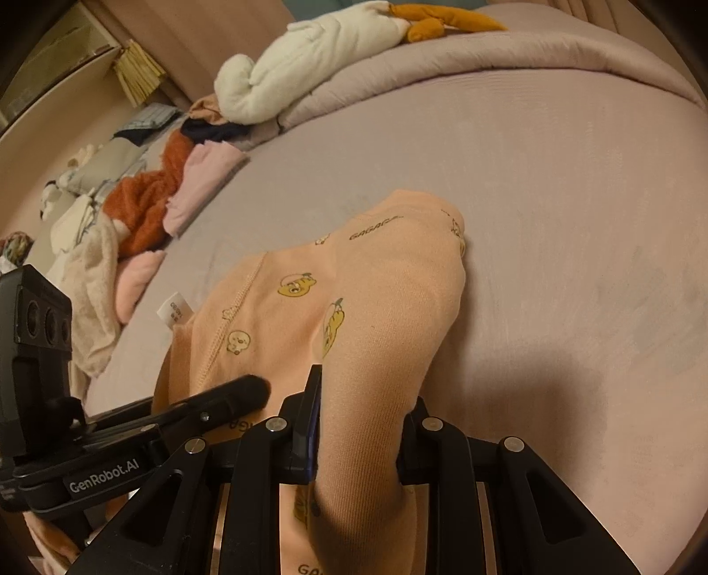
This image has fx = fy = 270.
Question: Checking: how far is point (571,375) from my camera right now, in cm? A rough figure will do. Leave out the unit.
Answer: 10

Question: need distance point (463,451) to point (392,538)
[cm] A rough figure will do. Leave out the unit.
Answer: 4

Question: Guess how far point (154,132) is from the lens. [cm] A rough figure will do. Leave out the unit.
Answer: 83

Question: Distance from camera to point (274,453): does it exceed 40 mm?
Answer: yes

